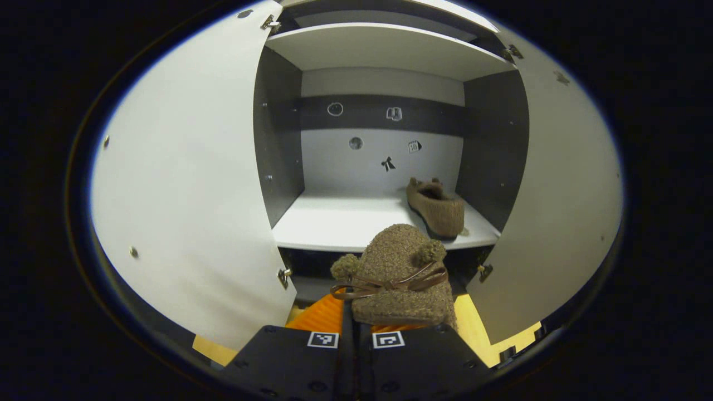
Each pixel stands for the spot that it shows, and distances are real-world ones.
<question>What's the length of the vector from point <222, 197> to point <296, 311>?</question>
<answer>About 47.3cm</answer>
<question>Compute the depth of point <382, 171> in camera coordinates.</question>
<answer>About 52.4cm</answer>
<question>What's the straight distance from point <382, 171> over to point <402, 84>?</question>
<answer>About 31.4cm</answer>
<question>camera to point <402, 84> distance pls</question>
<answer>About 39.2cm</answer>
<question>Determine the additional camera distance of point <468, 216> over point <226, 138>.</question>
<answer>About 22.1cm</answer>
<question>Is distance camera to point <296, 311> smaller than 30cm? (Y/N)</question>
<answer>N</answer>
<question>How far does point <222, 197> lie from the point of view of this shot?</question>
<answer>About 16.8cm</answer>
